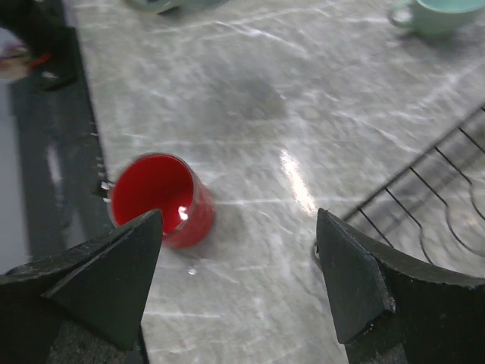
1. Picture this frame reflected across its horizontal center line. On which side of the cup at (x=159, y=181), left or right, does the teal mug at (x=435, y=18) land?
Right.
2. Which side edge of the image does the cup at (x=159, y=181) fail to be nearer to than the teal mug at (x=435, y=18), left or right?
Right.
